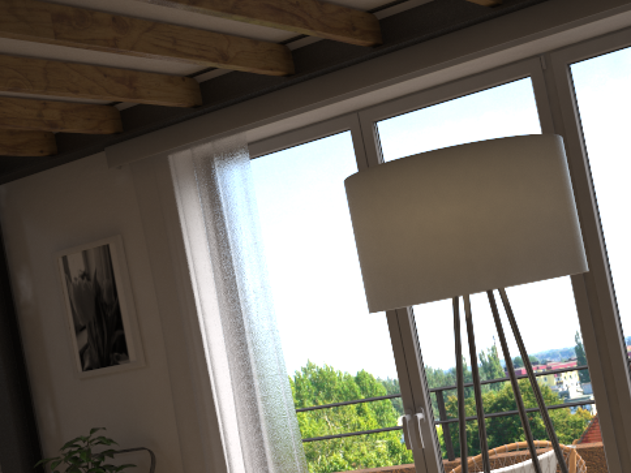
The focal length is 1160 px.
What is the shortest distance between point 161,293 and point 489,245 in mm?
2886

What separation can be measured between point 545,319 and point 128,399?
75.0 inches

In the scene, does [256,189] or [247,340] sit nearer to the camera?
[247,340]

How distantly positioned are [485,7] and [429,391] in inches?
59.0

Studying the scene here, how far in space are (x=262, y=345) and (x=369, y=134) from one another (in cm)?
94

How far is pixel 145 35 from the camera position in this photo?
3.69 metres

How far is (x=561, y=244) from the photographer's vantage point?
2.20 m

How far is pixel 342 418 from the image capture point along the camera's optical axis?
15.5 ft

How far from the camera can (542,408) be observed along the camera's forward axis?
89.9 inches

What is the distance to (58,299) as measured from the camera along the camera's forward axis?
526cm

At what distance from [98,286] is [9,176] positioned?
0.63 meters

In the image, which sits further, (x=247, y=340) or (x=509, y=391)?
(x=247, y=340)

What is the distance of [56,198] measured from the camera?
523 cm

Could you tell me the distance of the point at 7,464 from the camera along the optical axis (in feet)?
17.2

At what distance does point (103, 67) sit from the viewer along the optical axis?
422cm

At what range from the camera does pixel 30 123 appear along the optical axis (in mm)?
4432

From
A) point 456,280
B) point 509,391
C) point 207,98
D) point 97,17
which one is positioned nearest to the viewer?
point 456,280

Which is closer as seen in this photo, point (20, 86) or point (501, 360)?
point (20, 86)

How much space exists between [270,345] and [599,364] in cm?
130

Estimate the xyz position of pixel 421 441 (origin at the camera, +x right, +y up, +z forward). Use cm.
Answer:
(41, -79, 442)

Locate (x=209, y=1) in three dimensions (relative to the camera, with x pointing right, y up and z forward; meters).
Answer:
(-0.30, 0.66, 3.34)

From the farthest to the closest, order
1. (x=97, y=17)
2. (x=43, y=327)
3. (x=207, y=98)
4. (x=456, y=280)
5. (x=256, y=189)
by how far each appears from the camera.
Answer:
(x=43, y=327), (x=256, y=189), (x=207, y=98), (x=97, y=17), (x=456, y=280)

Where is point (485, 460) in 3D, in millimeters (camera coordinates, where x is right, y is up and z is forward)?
(335, -442, 2245)
